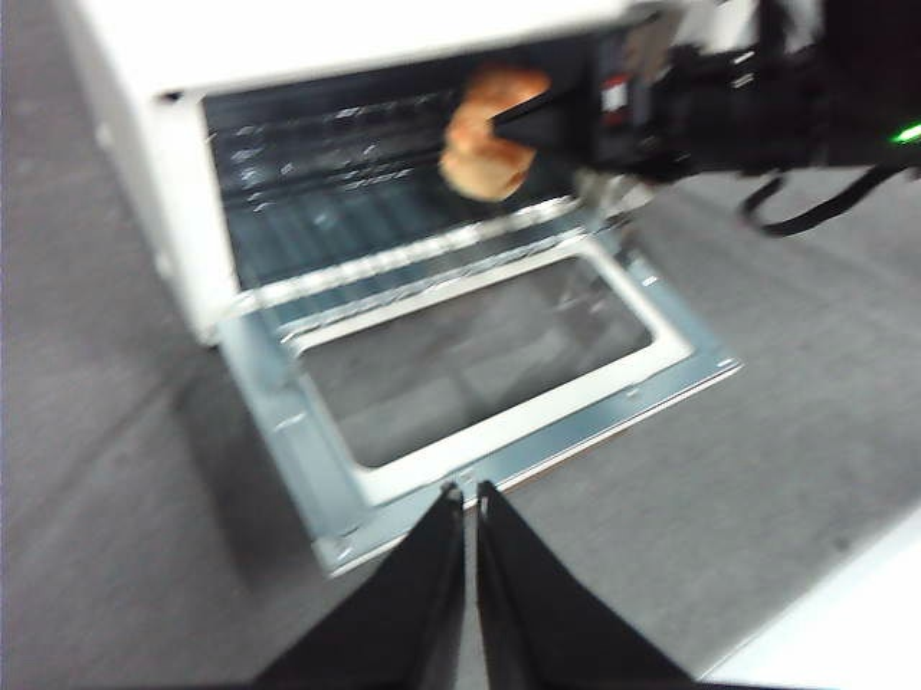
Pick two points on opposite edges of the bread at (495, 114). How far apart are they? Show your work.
Real span ~ 8.1 cm
Edge pixels: (478, 199), (506, 67)
Apparent span = sqrt((506 - 478)**2 + (199 - 67)**2) = 135 px
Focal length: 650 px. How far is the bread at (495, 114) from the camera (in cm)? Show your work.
Depth = focal length * real span / apparent span = 650 * 8.1 / 135 = 39.0 cm
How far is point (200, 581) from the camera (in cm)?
33.5
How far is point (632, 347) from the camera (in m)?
0.475
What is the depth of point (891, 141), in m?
0.281
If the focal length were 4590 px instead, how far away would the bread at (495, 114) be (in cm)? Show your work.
Depth = focal length * real span / apparent span = 4590 * 8.1 / 135 = 275.4 cm
